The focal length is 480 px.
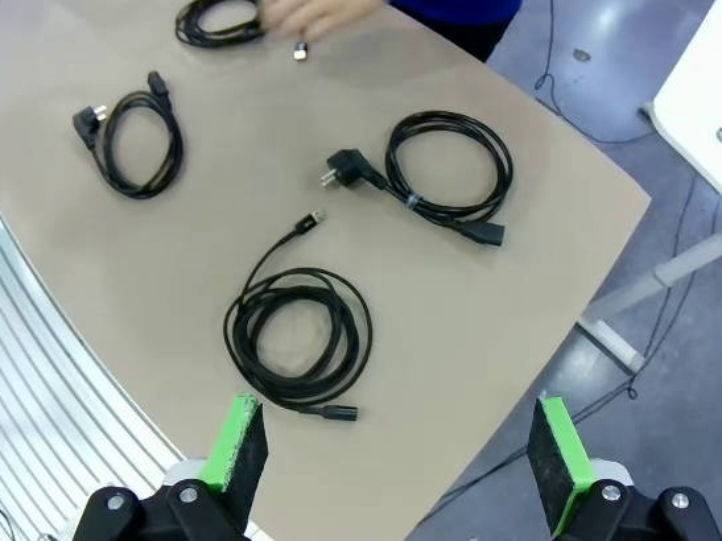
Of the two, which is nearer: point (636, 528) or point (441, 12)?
point (636, 528)

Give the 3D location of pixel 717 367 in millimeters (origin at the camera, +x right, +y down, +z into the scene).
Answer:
(1289, 343, 1353)

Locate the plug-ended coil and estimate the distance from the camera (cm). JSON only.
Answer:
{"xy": [448, 170], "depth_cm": 53.7}

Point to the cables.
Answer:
(137, 136)

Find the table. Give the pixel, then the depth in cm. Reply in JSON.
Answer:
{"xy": [159, 250], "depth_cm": 49.8}

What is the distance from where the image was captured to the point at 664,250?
1.496 metres

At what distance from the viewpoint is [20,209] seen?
513 millimetres

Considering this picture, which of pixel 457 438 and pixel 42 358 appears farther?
pixel 42 358

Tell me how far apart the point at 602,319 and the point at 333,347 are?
1115 mm

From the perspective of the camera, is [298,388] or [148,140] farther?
[148,140]

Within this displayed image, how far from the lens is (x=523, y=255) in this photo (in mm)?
507

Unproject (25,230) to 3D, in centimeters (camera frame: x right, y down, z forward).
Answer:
(-43.2, -5.5, 50.3)

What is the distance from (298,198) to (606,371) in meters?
1.244

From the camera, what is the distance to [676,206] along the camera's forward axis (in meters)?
1.558

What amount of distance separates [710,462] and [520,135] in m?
1.492

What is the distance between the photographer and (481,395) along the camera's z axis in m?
0.458

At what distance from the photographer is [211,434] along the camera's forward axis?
1.436 feet

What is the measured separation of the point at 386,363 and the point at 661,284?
0.853m

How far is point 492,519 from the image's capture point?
1220 mm

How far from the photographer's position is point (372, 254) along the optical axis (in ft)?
1.649
